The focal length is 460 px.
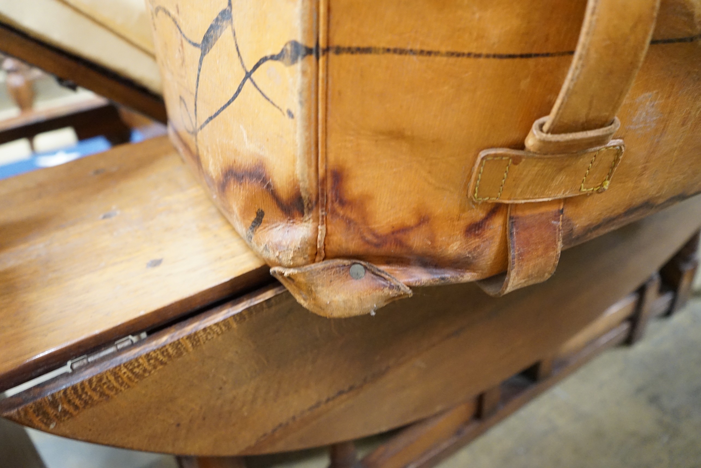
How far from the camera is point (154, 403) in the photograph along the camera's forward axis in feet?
1.53

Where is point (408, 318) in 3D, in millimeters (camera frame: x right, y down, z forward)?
(76, 110, 599)

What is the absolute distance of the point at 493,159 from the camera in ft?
1.22

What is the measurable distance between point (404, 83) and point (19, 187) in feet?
1.90

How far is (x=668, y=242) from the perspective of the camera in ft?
2.98

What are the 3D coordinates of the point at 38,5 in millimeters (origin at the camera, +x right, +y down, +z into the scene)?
(-404, -295, 594)

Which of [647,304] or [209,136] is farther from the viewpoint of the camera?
[647,304]

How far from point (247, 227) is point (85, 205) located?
289mm

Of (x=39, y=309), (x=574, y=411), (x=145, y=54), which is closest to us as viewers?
(x=39, y=309)

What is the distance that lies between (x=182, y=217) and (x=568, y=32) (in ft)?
1.42

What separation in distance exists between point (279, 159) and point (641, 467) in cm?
106

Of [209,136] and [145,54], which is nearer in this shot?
[209,136]

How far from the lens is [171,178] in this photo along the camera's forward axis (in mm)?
614

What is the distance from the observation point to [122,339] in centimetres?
43

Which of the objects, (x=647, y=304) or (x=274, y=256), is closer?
(x=274, y=256)

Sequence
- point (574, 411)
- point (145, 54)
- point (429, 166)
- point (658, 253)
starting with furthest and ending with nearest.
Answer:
point (574, 411) > point (658, 253) > point (145, 54) > point (429, 166)

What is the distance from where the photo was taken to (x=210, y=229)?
0.52 meters

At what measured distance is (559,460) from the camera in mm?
980

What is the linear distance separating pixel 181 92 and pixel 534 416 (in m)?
1.03

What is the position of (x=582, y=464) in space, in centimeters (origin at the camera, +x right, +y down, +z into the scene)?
(49, 49, 97)

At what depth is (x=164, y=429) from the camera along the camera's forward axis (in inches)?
19.1

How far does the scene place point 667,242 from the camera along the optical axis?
0.90m

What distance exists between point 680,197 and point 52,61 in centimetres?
84
